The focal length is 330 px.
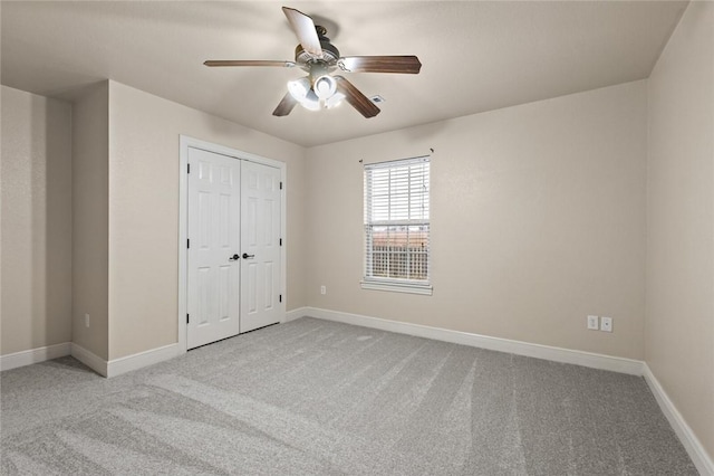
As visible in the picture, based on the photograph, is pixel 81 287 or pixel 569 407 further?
pixel 81 287

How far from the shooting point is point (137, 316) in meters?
3.08

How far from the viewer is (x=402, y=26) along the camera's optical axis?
214cm

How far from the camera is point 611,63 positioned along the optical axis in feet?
8.41

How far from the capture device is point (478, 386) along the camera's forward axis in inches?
104

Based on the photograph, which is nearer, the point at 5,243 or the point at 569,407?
the point at 569,407

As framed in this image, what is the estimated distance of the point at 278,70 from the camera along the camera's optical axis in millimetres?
2693

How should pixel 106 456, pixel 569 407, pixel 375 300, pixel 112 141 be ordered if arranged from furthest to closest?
1. pixel 375 300
2. pixel 112 141
3. pixel 569 407
4. pixel 106 456

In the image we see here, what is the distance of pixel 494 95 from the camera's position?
3.16 m

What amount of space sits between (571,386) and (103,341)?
13.2 feet

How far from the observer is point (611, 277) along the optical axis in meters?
2.96

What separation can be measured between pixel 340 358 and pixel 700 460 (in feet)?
8.20

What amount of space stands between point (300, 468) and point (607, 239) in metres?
3.11

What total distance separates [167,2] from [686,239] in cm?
341

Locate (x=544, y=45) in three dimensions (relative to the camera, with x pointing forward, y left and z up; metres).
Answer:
(2.34, -1.35, 1.38)

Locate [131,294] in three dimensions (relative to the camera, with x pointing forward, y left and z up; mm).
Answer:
(3035, 2099, -523)

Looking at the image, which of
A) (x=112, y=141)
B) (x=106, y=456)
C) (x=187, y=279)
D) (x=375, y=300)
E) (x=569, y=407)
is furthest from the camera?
(x=375, y=300)

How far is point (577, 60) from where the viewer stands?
254 centimetres

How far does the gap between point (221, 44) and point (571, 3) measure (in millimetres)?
2287

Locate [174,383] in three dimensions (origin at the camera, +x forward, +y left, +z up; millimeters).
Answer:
(2680, 1496, -1194)

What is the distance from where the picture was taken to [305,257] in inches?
199

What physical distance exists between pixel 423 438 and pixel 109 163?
3320 millimetres
